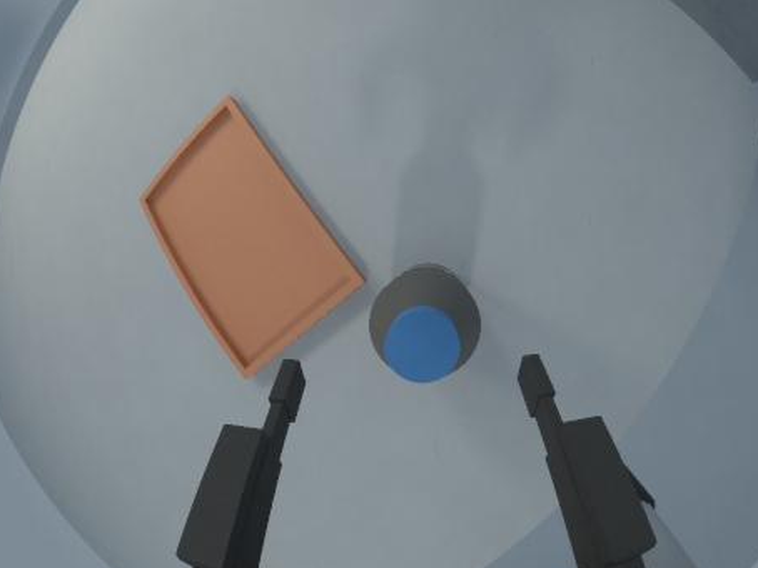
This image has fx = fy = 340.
* **finger-to-bottle gap:** 1.7 centimetres.
* **alignment offset from the gripper's centerline to pixel (303, 231):** 8.1 centimetres to the left; 0.4 centimetres up.
* **the tray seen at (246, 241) side relative to gripper (left/right):** Left.
* **gripper tip distance to pixel (454, 284):** 5.2 centimetres.
* **forward gap from the fingertips along the tool axis to the tray:** 14.3 centimetres.
* **forward gripper travel left to pixel (303, 231):** 14.2 centimetres.
